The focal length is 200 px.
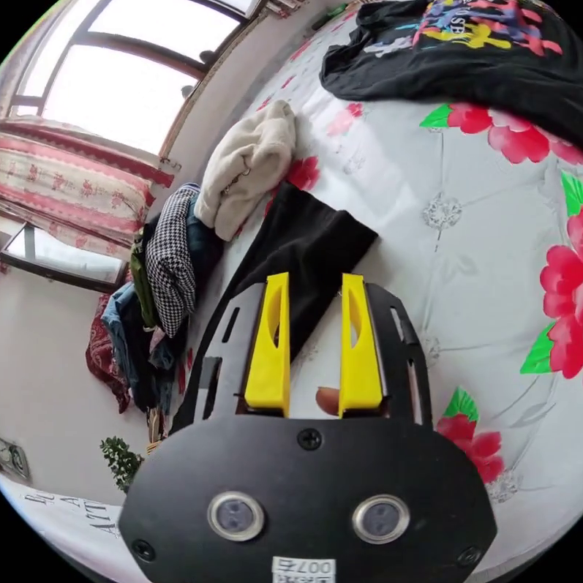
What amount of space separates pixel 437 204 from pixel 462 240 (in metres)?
0.04

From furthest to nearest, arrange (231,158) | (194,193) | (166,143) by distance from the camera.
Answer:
(166,143) > (194,193) > (231,158)

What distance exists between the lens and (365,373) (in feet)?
0.22

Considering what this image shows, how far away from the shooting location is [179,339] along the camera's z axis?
2.472 feet

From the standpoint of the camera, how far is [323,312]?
238mm

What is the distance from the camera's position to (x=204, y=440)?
47 mm

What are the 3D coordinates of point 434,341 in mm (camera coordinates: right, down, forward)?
(114, 42, 139)

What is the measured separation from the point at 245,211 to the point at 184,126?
4.576ft

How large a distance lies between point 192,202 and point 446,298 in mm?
687

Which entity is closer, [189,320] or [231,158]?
[231,158]

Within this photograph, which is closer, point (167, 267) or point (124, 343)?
point (167, 267)

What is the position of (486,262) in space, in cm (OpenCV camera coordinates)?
(15.1, -2.1, 11.5)

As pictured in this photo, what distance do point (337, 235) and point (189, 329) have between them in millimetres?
733

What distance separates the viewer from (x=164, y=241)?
0.47m

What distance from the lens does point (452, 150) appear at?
0.14 metres

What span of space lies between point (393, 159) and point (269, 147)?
0.732 ft

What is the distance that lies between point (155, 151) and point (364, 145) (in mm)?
1923

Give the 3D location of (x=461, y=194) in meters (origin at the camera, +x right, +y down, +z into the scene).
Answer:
(0.154, -0.087, 0.134)

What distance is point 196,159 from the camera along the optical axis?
1345 millimetres

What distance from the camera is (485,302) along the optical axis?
11.2cm

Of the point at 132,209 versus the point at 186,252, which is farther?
the point at 132,209

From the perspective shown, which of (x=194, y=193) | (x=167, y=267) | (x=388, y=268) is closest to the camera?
(x=388, y=268)

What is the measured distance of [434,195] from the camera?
0.511ft
